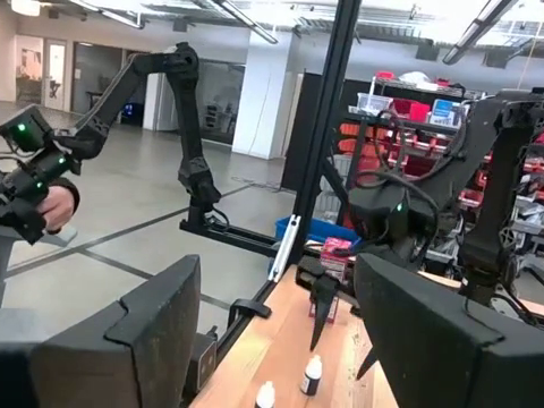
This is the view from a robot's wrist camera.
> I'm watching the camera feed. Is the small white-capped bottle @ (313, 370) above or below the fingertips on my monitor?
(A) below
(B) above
A
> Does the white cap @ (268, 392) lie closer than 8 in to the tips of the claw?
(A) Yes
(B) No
B
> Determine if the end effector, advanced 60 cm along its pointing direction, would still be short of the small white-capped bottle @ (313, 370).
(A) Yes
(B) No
B
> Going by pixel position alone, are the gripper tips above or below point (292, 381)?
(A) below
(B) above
B
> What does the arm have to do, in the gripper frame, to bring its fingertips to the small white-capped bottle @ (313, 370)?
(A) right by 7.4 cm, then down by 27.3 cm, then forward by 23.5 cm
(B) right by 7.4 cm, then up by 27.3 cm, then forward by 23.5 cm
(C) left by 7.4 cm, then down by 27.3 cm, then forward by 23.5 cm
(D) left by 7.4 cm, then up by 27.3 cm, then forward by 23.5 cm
A
